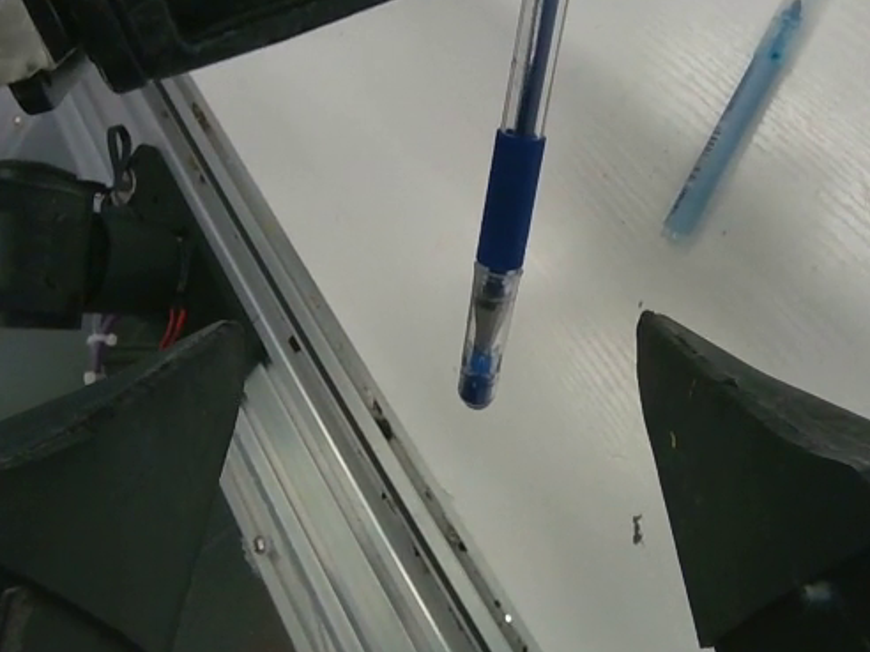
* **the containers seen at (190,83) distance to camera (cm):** No containers in view.
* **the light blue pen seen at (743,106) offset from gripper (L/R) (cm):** right by 11.7
